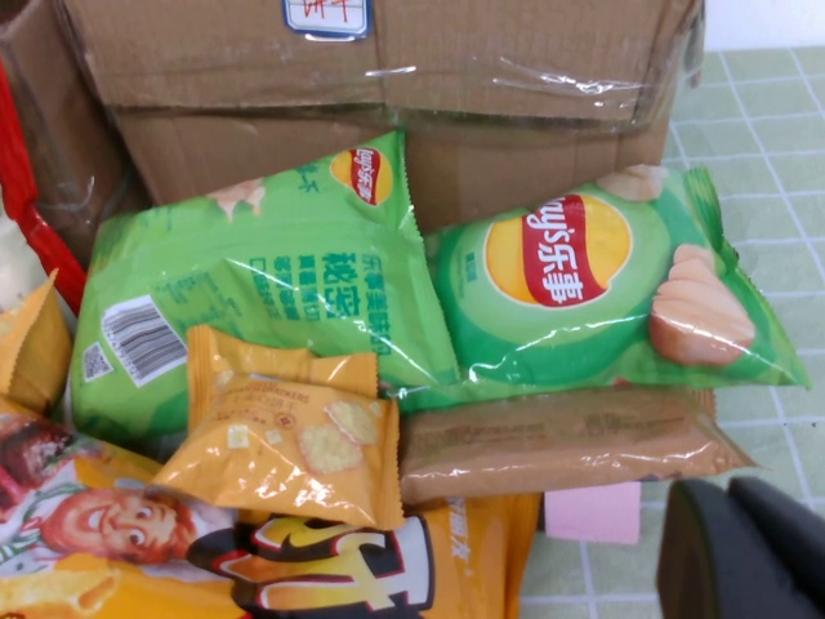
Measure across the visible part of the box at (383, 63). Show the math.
Real size ≈ 27.5 cm
Endpoints: (87, 63), (678, 63)
Apparent size = 678 − 87 = 591 px
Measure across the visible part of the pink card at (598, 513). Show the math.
Real size ≈ 3.5 cm
Endpoints: (545, 513), (640, 513)
Apparent size = 640 − 545 = 95 px
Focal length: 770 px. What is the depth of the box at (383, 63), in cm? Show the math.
Distance from the camera = focal length × real size / apparent size = 770 × 27.5 / 591 = 35.8 cm
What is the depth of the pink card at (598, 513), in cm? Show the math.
Distance from the camera = focal length × real size / apparent size = 770 × 3.5 / 95 = 28.4 cm
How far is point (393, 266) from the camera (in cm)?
33.8
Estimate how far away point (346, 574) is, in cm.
25.1
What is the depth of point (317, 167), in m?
0.36
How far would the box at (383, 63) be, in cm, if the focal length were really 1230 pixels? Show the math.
Distance from the camera = focal length × real size / apparent size = 1230 × 27.5 / 591 = 57.2 cm
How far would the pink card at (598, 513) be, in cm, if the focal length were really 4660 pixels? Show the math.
Distance from the camera = focal length × real size / apparent size = 4660 × 3.5 / 95 = 171.7 cm
